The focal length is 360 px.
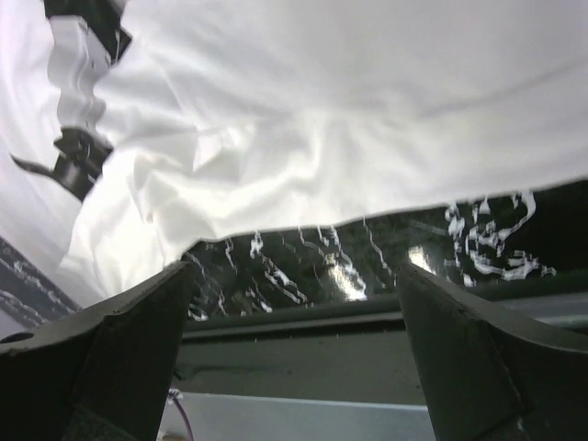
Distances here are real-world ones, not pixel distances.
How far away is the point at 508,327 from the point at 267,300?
0.932 feet

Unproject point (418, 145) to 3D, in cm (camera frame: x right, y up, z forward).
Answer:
(6.7, 4.4, 20.0)

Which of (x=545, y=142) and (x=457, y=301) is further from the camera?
(x=545, y=142)

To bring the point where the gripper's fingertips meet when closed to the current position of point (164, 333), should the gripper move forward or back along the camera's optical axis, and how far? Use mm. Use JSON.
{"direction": "back", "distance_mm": 29}

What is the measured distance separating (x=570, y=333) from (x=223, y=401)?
57.7 cm

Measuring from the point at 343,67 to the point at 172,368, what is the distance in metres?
0.161

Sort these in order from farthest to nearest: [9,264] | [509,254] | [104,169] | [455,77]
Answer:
[9,264] → [104,169] → [509,254] → [455,77]

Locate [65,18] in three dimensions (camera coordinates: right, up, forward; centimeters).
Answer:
(-14.6, 12.9, 22.4)

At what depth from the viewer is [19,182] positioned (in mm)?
367

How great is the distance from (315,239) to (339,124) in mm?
96

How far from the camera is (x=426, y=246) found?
243mm

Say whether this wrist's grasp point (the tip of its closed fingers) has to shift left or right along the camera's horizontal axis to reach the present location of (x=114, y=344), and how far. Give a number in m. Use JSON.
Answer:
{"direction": "left", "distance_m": 0.043}

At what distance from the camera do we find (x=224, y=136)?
24.0cm

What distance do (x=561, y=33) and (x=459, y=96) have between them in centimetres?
4.4

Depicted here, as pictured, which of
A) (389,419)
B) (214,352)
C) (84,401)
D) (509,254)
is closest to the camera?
(84,401)

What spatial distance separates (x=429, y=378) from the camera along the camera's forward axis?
11.7cm

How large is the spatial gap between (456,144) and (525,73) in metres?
0.044

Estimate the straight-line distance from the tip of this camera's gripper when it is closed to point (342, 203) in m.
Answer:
0.103

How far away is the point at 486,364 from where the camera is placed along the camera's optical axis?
0.267 ft

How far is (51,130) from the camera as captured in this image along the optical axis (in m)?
0.296

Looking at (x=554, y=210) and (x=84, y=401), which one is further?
(x=554, y=210)

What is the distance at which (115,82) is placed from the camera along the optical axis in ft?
0.796

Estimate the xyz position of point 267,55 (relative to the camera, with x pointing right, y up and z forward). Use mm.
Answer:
(-16, 93, 196)

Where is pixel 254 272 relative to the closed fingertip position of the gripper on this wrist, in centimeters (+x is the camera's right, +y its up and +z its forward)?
(-3.8, -2.4, 17.8)

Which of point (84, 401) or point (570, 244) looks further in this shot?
point (570, 244)

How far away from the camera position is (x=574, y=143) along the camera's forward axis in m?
0.172

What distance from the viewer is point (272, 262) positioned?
310 mm
